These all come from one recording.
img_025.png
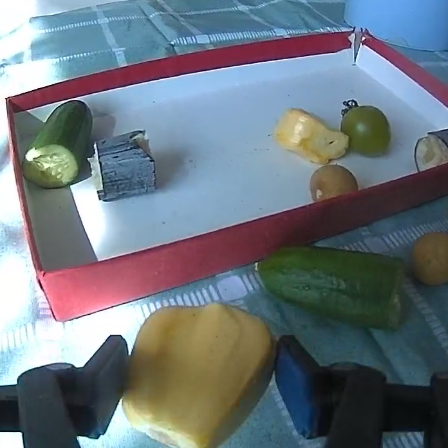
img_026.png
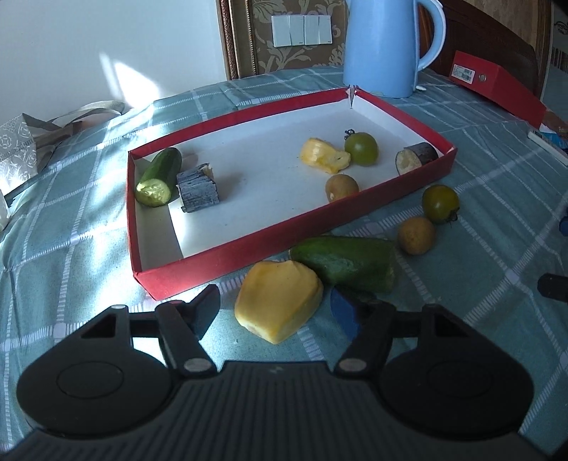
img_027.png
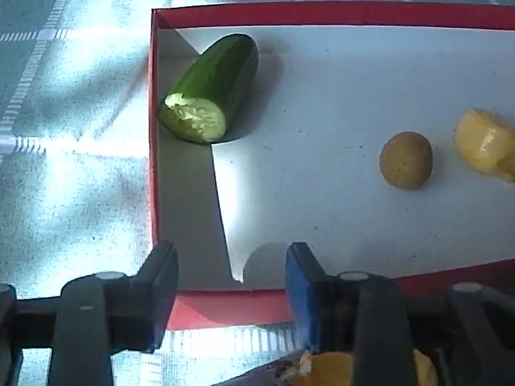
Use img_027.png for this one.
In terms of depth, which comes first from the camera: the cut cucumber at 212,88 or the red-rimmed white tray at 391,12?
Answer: Between the cut cucumber at 212,88 and the red-rimmed white tray at 391,12, the one that comes first in depth is the cut cucumber.
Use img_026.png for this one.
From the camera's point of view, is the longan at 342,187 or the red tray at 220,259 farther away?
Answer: Ranking the red tray at 220,259 and the longan at 342,187 by depth, the farther comes out as the longan.
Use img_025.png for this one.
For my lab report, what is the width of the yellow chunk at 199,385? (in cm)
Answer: The real width of the yellow chunk at 199,385 is roughly 4.0 cm.
